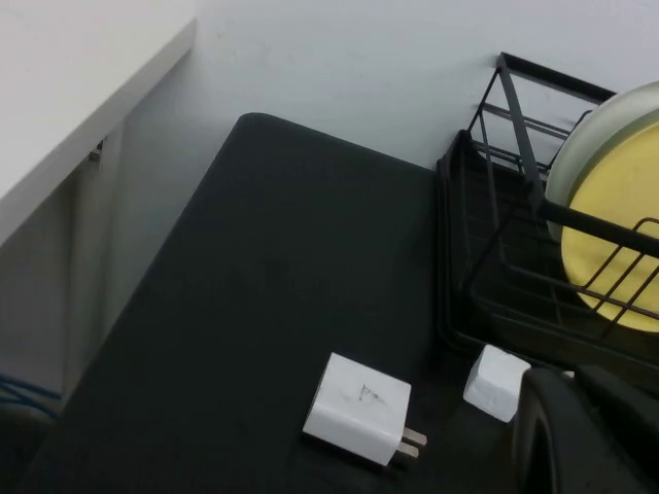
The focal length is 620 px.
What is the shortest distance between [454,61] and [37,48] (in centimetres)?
39.9

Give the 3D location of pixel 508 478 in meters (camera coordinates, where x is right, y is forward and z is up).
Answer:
(0.110, 0.381, -0.135)

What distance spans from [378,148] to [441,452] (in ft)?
1.391

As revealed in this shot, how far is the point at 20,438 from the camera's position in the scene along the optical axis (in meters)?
1.140

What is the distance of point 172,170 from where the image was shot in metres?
0.792

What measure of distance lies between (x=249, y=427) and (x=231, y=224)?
19.9 centimetres

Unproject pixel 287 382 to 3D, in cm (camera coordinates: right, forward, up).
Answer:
(-2.4, 38.9, -8.0)

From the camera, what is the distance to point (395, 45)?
0.657 meters

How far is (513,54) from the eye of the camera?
64.0 cm

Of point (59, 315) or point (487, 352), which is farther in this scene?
point (59, 315)

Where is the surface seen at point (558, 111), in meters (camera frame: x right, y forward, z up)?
(0.248, 0.669, 0.154)

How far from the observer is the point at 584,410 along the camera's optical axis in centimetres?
9.2

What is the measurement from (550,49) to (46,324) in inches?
31.60

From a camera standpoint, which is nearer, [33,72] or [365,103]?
[33,72]

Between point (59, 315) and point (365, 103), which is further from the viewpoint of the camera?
point (59, 315)

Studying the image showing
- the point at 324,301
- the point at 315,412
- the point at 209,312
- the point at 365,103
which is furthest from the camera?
the point at 365,103

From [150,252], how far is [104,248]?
72 mm

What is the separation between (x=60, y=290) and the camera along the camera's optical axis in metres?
0.921

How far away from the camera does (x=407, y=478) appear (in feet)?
1.171

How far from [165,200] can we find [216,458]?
543 mm

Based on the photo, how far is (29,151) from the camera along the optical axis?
0.418 meters

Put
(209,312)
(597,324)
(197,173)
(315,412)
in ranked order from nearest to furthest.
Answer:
(315,412) → (209,312) → (597,324) → (197,173)

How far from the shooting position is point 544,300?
513 millimetres
